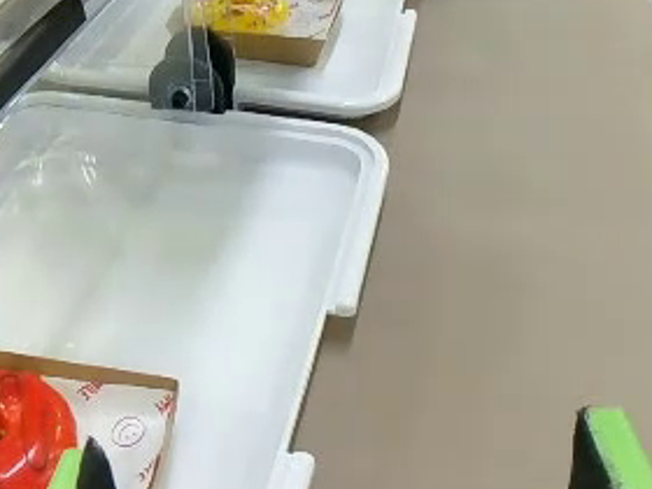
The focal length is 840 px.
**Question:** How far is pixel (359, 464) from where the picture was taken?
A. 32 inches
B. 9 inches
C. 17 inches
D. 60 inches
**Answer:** C. 17 inches

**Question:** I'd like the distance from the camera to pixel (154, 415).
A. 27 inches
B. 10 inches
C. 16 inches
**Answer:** C. 16 inches

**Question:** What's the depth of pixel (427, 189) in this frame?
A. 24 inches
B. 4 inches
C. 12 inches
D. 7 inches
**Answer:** A. 24 inches

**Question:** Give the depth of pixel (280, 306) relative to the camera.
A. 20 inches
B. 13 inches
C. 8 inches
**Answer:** A. 20 inches

